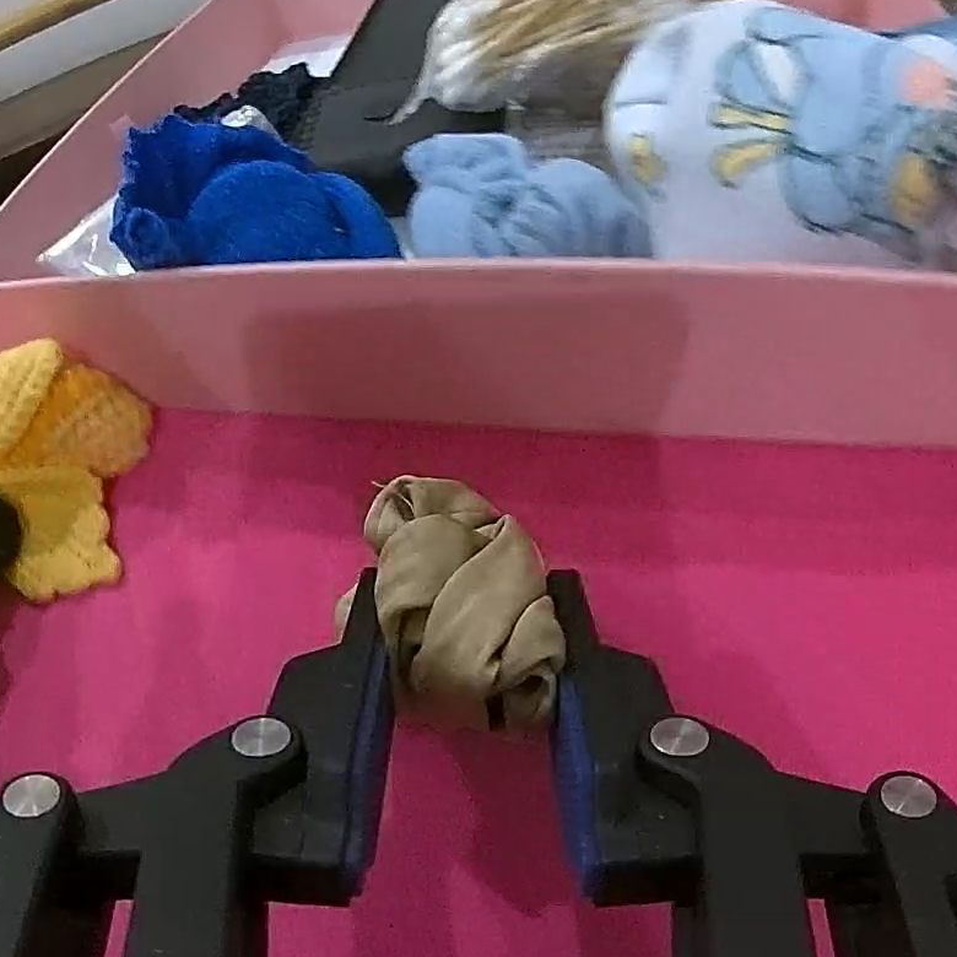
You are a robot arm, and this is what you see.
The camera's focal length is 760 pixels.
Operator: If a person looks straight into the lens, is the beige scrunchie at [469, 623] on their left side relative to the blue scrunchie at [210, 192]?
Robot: yes
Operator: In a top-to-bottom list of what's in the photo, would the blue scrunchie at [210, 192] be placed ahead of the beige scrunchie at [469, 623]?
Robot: yes
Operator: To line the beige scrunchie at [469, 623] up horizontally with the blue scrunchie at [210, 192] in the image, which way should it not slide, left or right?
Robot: right
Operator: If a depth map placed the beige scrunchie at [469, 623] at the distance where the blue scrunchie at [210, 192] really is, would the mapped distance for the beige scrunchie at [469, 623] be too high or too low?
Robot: too high
